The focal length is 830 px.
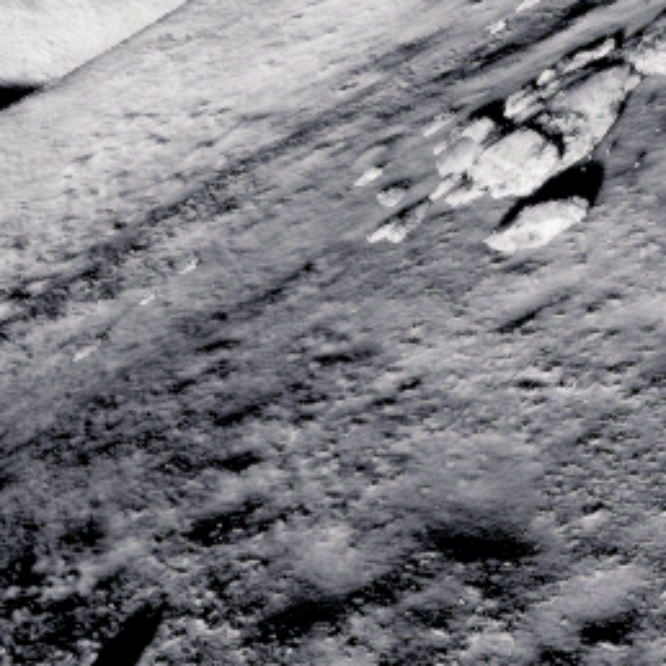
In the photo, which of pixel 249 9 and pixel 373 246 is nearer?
pixel 373 246

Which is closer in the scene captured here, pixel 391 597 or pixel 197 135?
pixel 391 597

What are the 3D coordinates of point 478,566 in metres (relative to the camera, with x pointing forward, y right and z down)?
(6.87, 1.20, 1.90)

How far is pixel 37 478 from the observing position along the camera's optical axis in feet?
44.0

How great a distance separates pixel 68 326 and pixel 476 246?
1294cm

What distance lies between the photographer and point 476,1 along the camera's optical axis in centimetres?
2340

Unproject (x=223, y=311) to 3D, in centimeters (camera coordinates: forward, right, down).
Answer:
(1528, -202, -45)

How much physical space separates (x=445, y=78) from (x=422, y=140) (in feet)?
12.1

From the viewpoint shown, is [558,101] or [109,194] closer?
[558,101]

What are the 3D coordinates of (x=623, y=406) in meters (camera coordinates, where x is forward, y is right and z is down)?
(7.48, 2.63, 0.64)

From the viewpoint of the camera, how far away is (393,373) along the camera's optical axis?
32.6 feet

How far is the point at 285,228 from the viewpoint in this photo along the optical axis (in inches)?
682

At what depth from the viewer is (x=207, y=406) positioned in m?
12.1

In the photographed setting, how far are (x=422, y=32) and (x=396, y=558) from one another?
2011 cm

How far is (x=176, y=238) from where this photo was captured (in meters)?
21.9

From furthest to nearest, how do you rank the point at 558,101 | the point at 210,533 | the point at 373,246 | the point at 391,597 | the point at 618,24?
the point at 618,24 → the point at 373,246 → the point at 558,101 → the point at 210,533 → the point at 391,597

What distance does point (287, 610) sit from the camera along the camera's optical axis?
302 inches

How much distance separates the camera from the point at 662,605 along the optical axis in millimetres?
5740

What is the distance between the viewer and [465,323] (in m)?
9.84

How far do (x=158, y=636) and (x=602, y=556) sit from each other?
4.48 metres

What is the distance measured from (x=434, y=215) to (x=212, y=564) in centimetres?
666

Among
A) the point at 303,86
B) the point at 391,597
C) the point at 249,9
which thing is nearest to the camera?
the point at 391,597

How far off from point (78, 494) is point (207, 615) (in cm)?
454
